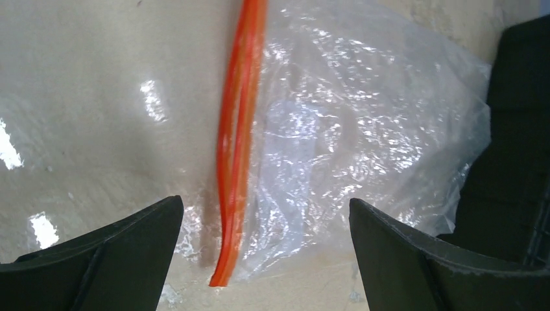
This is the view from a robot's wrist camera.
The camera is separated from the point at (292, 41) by 24 cm.
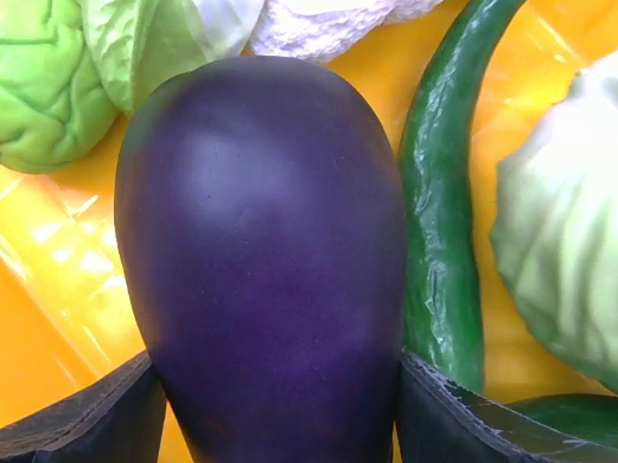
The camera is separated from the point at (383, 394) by 12 cm.
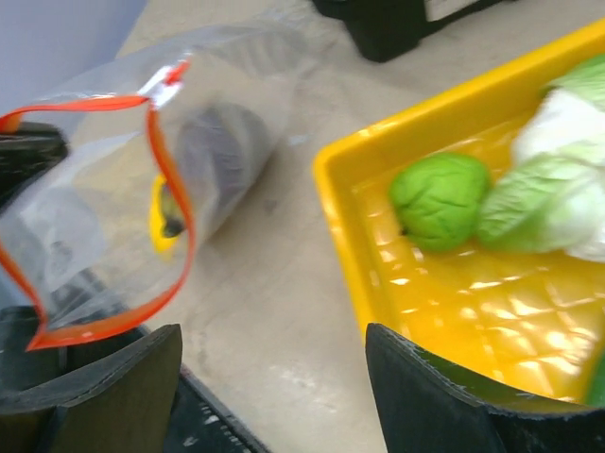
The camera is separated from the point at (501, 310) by 30 cm.
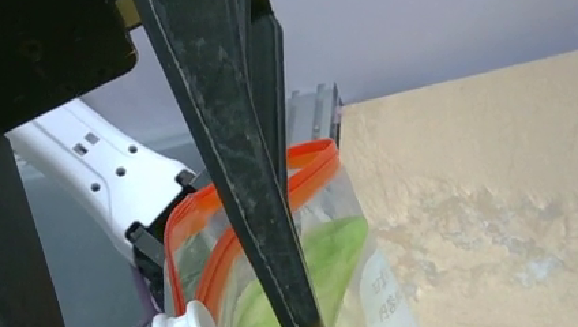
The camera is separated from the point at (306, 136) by 61 cm.
